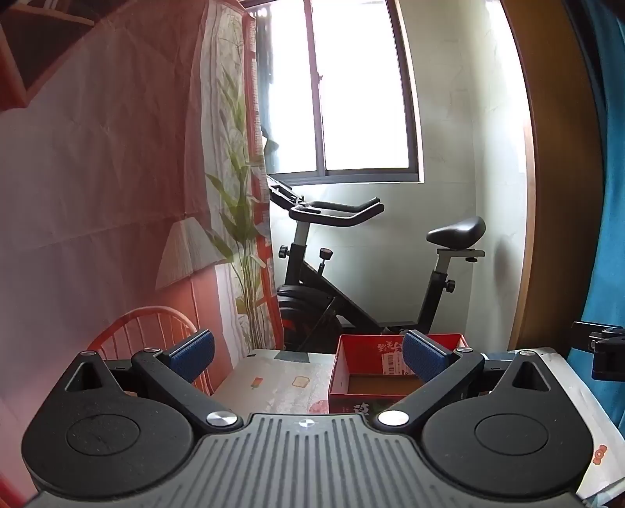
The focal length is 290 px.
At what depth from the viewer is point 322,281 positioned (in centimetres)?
120.4

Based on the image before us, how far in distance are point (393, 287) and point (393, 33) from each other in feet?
4.626

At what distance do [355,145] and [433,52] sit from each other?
0.688 metres

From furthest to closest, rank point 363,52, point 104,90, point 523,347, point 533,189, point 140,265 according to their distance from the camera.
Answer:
1. point 363,52
2. point 523,347
3. point 533,189
4. point 140,265
5. point 104,90

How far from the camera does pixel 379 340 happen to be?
680 millimetres

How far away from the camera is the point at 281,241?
1407mm

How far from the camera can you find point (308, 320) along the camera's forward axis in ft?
4.049

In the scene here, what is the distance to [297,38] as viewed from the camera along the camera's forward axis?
1.357 meters

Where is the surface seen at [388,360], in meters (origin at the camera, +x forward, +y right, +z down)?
(0.687, 0.202, 0.246)

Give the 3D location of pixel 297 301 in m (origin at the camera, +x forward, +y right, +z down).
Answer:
(1.232, -0.042, 0.165)

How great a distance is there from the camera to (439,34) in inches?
41.11

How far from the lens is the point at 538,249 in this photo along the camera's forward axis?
26.55 inches

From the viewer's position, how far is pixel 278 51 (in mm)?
1413

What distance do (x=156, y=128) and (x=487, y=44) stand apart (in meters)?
1.198

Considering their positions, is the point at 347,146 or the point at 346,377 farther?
the point at 347,146

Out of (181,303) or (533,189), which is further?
(533,189)

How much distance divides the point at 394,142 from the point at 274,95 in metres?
0.741
